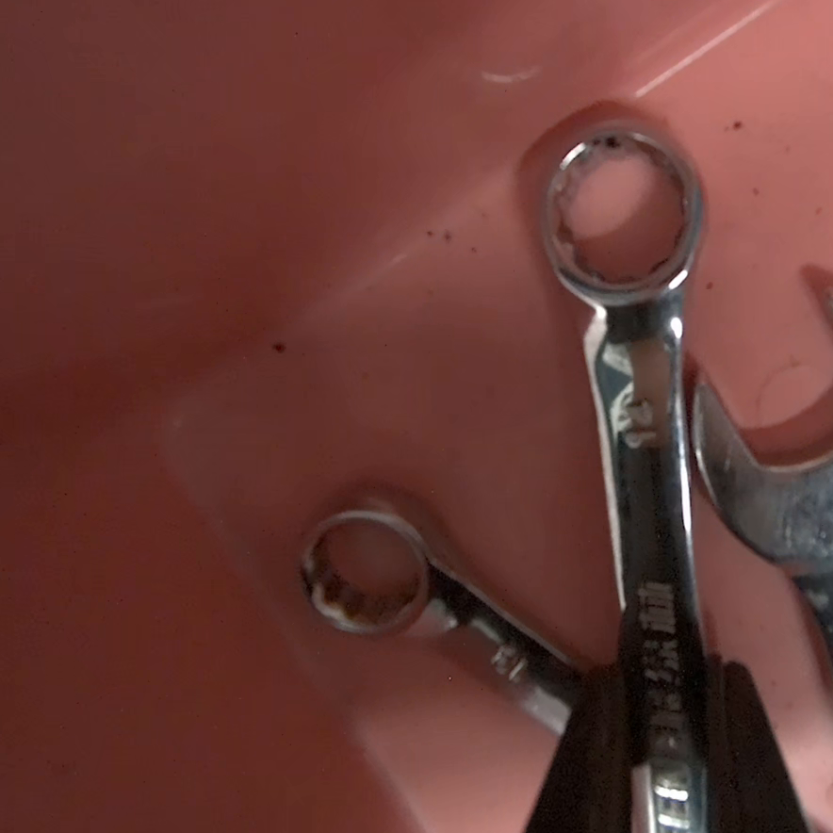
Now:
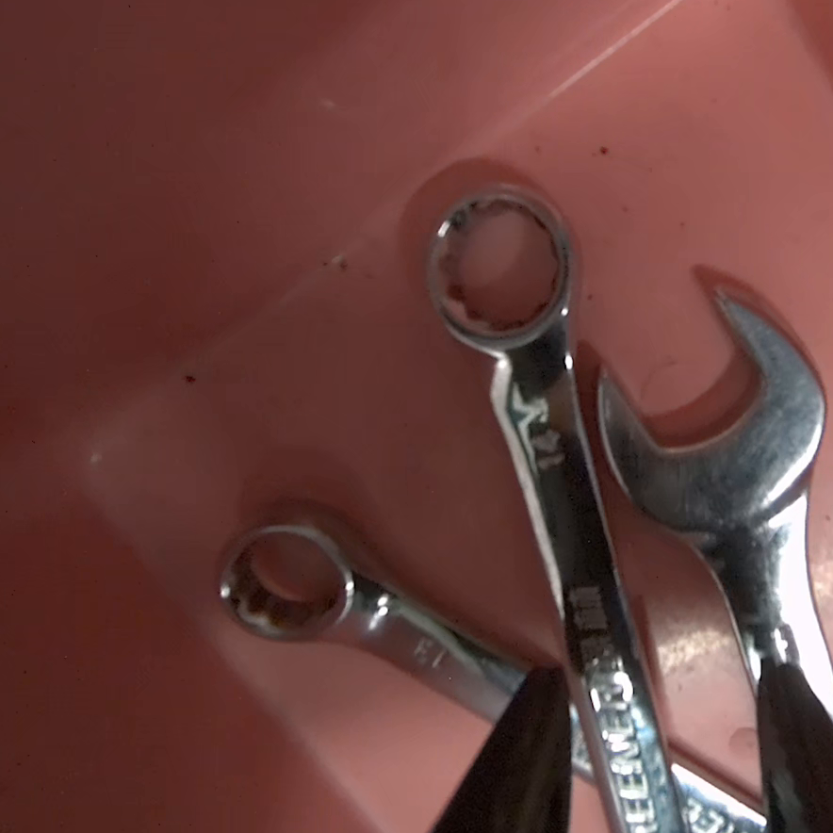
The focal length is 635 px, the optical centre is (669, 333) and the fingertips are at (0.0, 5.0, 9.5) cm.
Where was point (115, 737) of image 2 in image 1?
[174, 733]
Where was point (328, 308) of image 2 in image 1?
[428, 281]
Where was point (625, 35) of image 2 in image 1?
out of view
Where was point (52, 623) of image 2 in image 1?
[114, 601]
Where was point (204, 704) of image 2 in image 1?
[270, 702]
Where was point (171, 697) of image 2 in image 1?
[236, 692]
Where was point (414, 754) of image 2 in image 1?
[487, 777]
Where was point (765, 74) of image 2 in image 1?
out of view
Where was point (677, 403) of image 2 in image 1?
[783, 415]
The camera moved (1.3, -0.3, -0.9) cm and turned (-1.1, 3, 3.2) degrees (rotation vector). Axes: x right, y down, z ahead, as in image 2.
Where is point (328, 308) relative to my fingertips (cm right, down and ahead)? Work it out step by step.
Same point in image 1: (428, 281)
Lens distortion: small
Without the rotation = (428, 281) rotated by (1.1, -3, -3.2) degrees = (386, 282)
Shift in x = 386 - 328 = 58 px
Pixels from centre = 386 - 669 = -283 px
Depth = (focal length × move right - pixels from centre × move ahead) / shift = (635 × 1.3 - (-283) × (-0.9)) / 58 = (825.5 - 254.7) / 58 = 570.8 / 58 = 9.8 cm
Right of the camera = (x - centre x) × depth / focal length = (328 - 669) × 9.8 / 635 = -5.3 cm
Down from the camera = (y - centre y) × depth / focal length = (308 - 333) × 9.8 / 635 = -0.4 cm
From the fingertips = (right, down, depth) - fingertips = (-5.3, -0.4, 9.8) - (0.0, 5.0, 9.5) = (-5.3, -5.4, 0.3) cm
Between the fingers? no
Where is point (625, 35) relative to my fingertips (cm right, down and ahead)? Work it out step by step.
Same point in image 1: out of view, so can't triangulate
Estimated depth ≈ 9.1 cm
Right of the camera ≈ -0.6 cm
Down from the camera ≈ -4.0 cm
From the fingertips = (right, down, depth) - fingertips = (-0.6, -4.0, 9.1) - (0.0, 5.0, 9.5) = (-0.6, -9.0, -0.4) cm
Between the fingers? no
